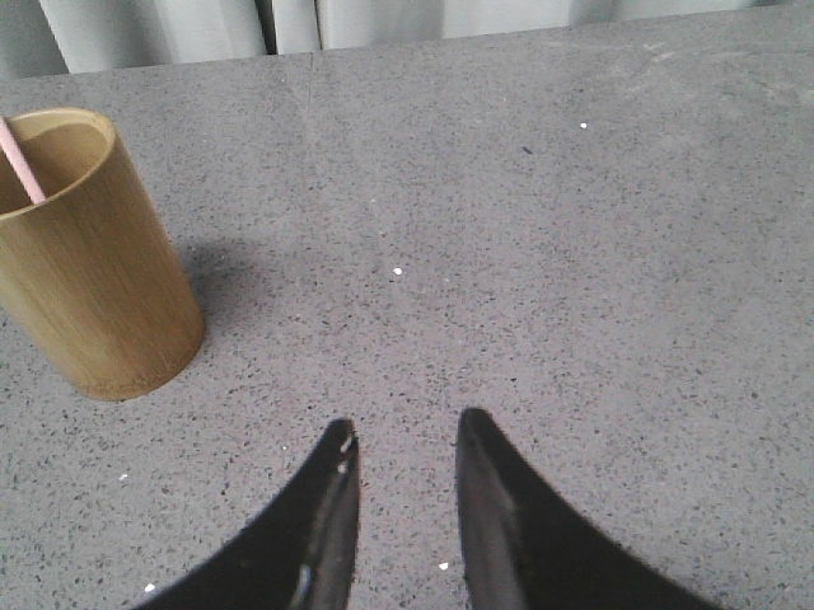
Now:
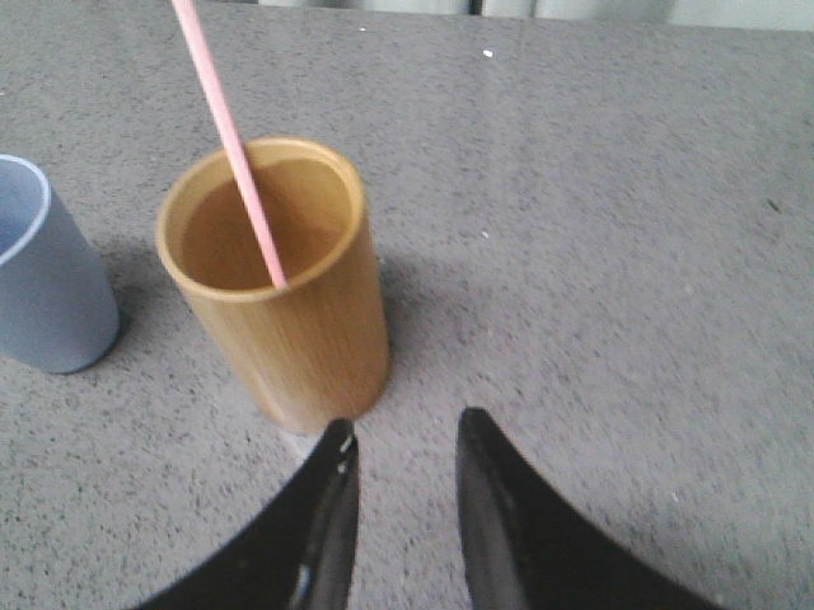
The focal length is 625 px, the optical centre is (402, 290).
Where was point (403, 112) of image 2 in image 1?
[209, 134]
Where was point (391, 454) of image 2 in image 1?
[208, 397]
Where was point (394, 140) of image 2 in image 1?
[202, 155]
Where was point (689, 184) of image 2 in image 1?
[459, 147]
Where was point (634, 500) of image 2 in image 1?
[429, 382]
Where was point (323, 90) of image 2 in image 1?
[133, 128]
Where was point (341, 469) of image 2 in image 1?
on the gripper
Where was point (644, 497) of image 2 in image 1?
[438, 378]
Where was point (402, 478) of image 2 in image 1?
[220, 413]
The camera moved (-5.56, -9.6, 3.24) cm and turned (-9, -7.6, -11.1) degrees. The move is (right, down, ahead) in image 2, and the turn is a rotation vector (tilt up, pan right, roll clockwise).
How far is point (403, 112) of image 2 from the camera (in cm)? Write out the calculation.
Same point in image 1: (209, 134)
Lens distortion: small
Corrected for the turn = (209, 134) rotated by (9, 7.6, 11.1) degrees = (332, 3)
Parallax in y = 3 − 112 = -109 px
Pixels from centre = 3 − 290 = -287 px
Depth = (focal length × move down − pixels from centre × move ahead) / parallax = (625 × (-9.6) − (-287) × 3.24) / (-109) = (-6000 − (-929.88)) / (-109) = -5070.12 / (-109) = 46.5 cm
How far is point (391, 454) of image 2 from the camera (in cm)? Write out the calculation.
Same point in image 1: (208, 397)
Lens distortion: small
Corrected for the turn = (208, 397) rotated by (9, 7.6, 11.1) degrees = (290, 267)
Parallax in y = 267 − 454 = -187 px
Pixels from centre = 267 − 290 = -23 px
Depth = (focal length × move down − pixels from centre × move ahead) / parallax = (625 × (-9.6) − (-23) × 3.24) / (-187) = (-6000 − (-74.52)) / (-187) = -5925.48 / (-187) = 31.7 cm
